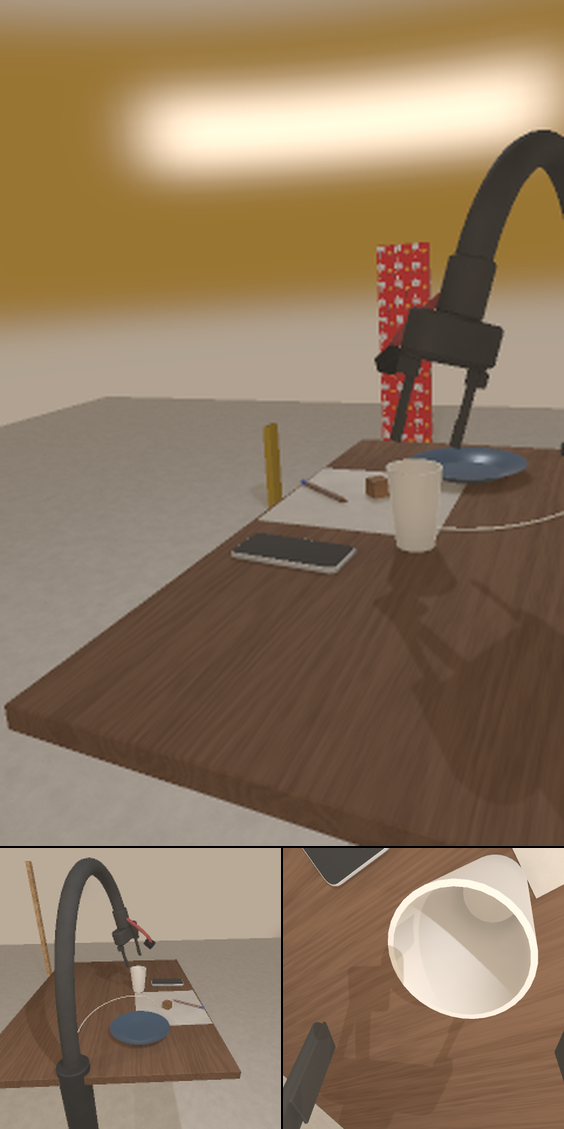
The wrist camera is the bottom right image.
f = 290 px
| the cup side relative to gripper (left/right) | Right. |
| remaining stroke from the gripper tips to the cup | 10.4 centimetres. |
